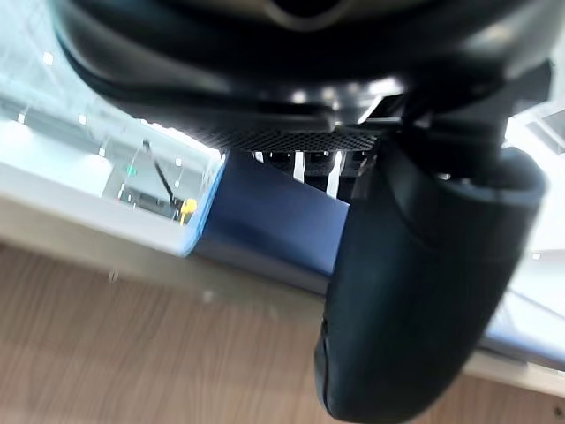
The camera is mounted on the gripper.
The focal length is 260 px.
In the real scene, the point at (479, 48) and the point at (274, 287) are separated by 12.5 cm, point to point.
Depth comparison of the point at (433, 246) and the point at (64, 240): the farther is the point at (64, 240).
The range from the camera to the point at (479, 48) is 4.2 cm.
